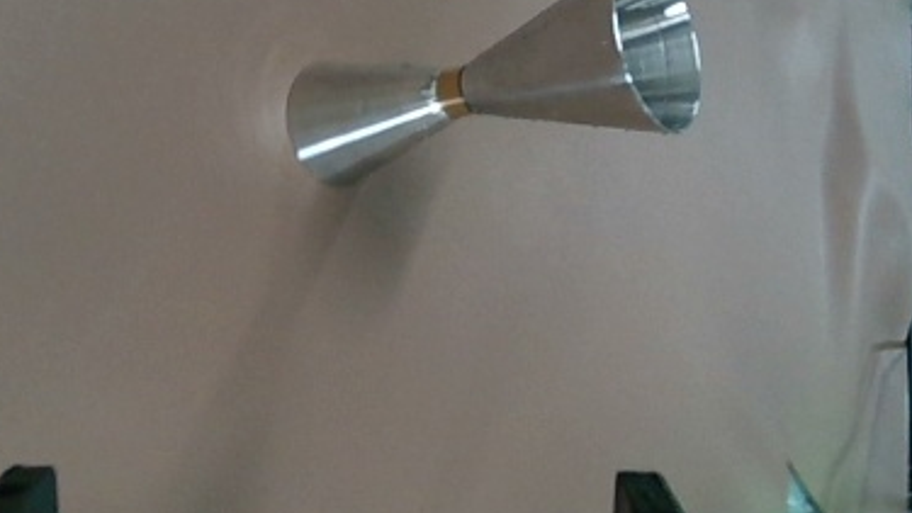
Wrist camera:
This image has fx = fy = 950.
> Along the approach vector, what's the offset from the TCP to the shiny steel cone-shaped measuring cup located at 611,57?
The shiny steel cone-shaped measuring cup located at 611,57: 5.4 centimeters.
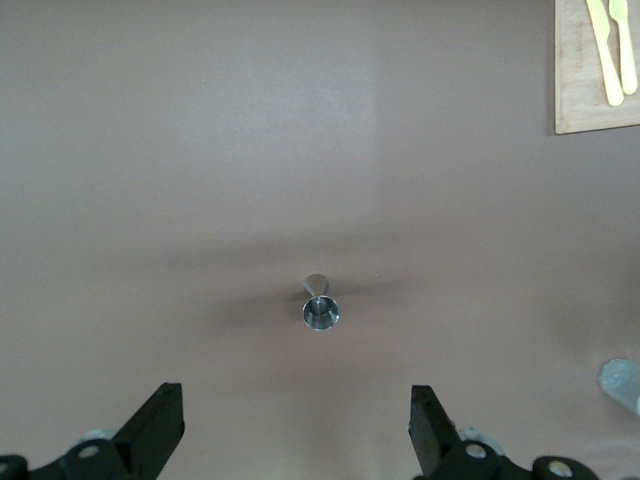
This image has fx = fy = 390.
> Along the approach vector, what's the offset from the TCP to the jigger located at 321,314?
The jigger located at 321,314: 34.9 centimeters.
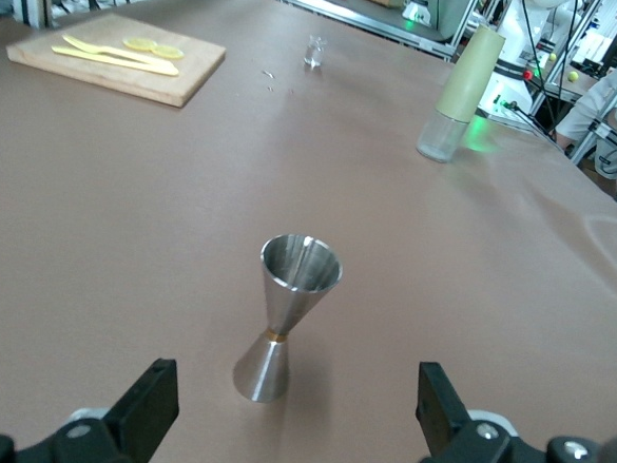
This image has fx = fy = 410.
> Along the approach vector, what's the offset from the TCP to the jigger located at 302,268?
The jigger located at 302,268: 9.4 centimeters.
